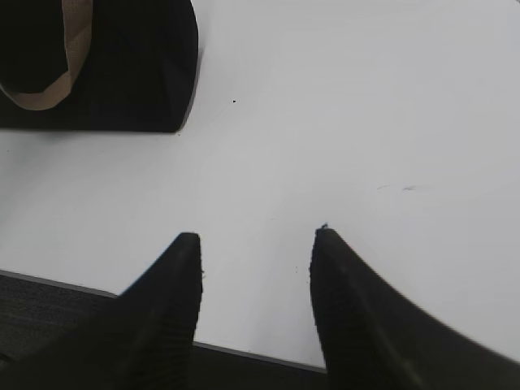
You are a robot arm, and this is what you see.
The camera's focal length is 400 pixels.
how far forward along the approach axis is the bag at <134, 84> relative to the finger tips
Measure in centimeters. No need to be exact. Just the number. 31
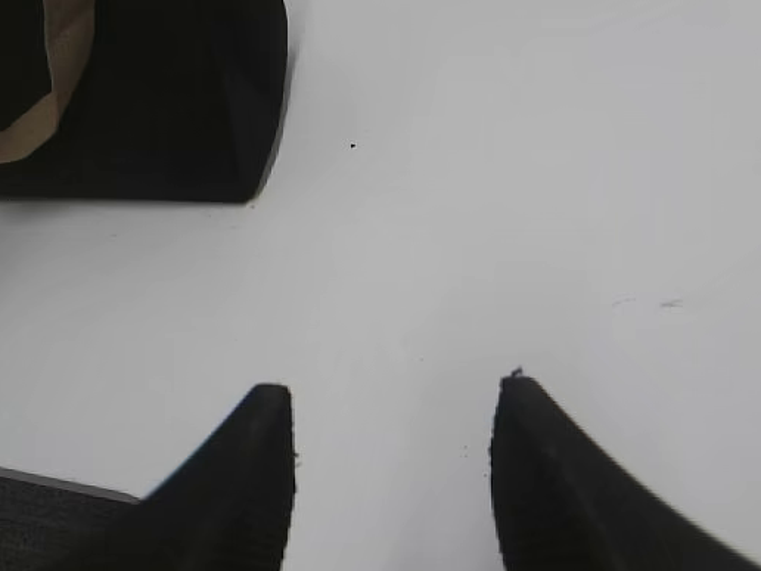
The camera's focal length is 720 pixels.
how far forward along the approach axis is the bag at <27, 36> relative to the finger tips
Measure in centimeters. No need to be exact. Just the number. 30
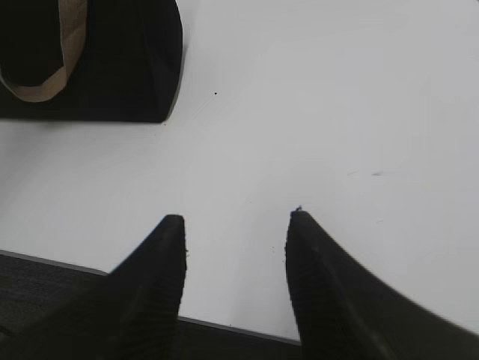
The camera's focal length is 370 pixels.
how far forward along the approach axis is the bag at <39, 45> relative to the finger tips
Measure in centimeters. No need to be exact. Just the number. 30
